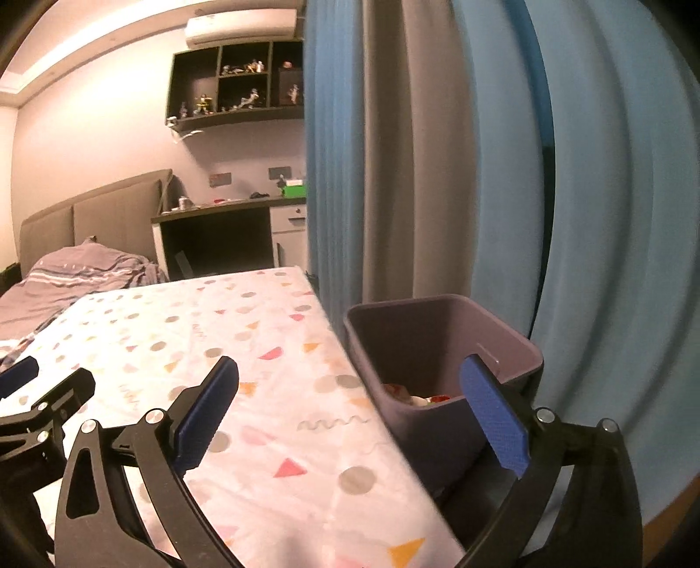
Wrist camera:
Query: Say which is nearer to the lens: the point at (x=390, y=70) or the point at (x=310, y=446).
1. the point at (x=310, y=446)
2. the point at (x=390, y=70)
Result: 1. the point at (x=310, y=446)
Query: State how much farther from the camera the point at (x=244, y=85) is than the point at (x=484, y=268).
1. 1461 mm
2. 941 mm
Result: 2. 941 mm
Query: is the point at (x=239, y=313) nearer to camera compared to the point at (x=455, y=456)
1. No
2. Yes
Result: 1. No
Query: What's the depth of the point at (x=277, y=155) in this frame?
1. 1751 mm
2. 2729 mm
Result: 1. 1751 mm
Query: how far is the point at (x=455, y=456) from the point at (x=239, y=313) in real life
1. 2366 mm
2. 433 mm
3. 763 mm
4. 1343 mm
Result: 2. 433 mm
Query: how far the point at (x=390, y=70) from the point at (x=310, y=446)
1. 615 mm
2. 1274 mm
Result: 1. 615 mm
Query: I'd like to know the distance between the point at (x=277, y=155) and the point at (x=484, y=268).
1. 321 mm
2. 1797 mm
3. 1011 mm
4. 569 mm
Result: 2. 1797 mm
